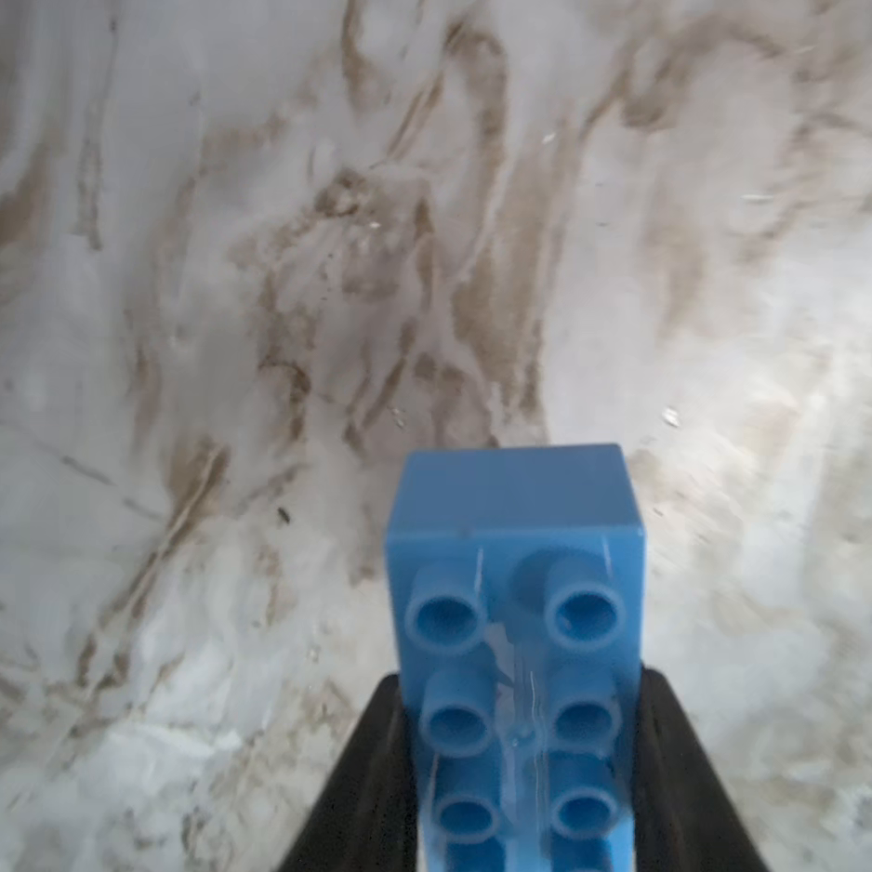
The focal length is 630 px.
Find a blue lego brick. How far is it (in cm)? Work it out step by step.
Position in the image: (513, 532)
Edges: (400, 666), (640, 666)
Size in the image = 640 - 400 = 240 px
True size: about 3.0 cm
Distance from the camera = focal length * true size / size in the image = 630 * 3.0 / 240 = 7.9 cm
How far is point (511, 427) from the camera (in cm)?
13.8
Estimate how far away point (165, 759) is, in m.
0.166
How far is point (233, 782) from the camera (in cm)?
16.8
